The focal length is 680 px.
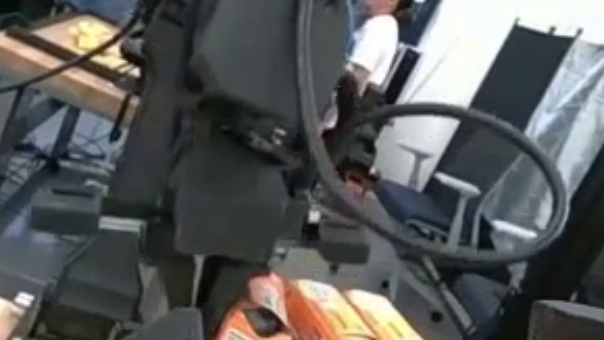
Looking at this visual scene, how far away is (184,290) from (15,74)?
144.7cm

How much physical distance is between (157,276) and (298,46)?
0.154 metres

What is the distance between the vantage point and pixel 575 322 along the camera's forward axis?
0.091 metres

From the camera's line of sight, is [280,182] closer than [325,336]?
Yes

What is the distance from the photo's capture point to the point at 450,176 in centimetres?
365.1

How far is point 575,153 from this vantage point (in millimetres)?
3142

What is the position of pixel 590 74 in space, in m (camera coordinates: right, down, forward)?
(1.388, -0.458, 3.277)

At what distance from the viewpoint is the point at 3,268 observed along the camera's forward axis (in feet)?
6.569

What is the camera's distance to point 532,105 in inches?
143.32

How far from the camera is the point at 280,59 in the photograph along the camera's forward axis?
300 mm

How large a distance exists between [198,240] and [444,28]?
14.374 feet

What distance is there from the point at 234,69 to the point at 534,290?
0.386 m

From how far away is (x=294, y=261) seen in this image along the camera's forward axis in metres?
0.429

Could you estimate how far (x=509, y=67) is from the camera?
12.870 ft

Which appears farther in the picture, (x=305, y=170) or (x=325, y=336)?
(x=325, y=336)

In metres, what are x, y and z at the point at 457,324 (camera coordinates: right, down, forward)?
(0.762, 0.758, 3.269)

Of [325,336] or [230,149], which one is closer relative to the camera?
[230,149]

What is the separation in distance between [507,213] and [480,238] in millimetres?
186

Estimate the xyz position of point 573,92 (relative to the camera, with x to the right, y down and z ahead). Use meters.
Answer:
(1.329, -0.374, 3.324)

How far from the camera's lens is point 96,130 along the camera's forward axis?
10.013 ft

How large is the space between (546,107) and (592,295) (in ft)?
4.755
